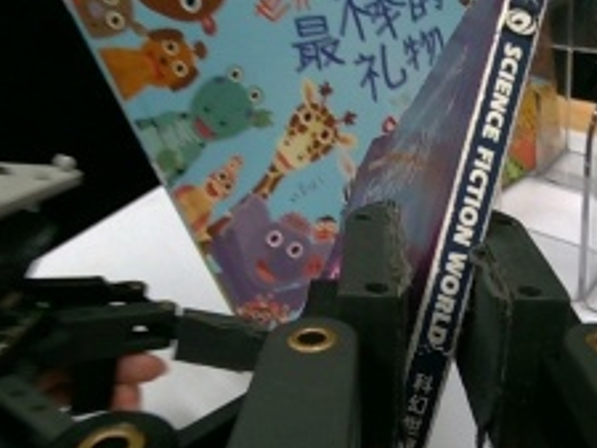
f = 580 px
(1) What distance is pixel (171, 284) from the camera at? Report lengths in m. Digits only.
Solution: 0.419
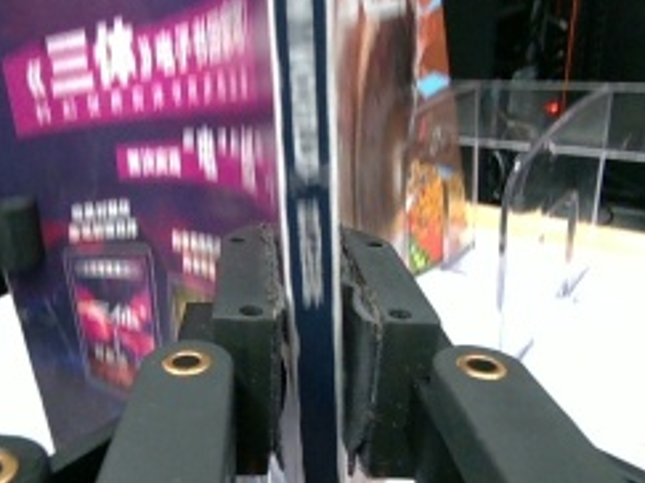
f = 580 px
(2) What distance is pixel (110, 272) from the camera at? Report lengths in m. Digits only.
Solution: 0.177
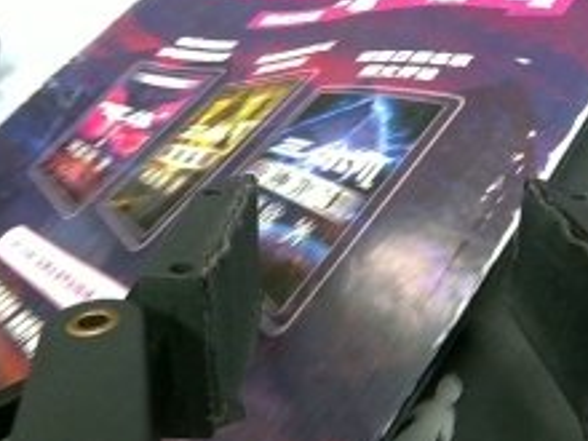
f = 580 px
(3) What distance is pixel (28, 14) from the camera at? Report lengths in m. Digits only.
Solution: 0.265
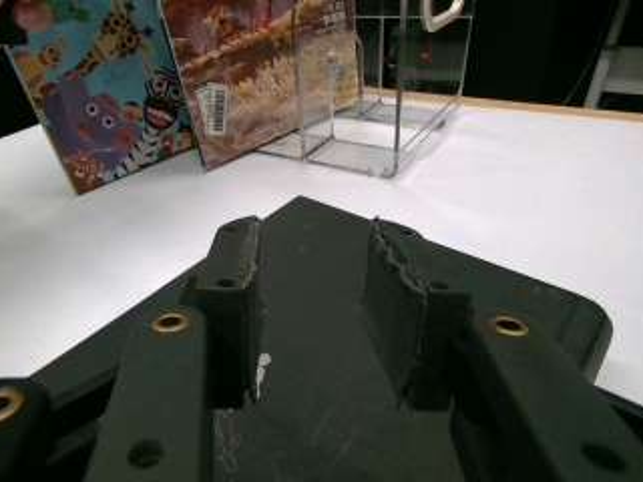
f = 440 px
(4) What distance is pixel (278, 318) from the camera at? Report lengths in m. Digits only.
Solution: 0.167
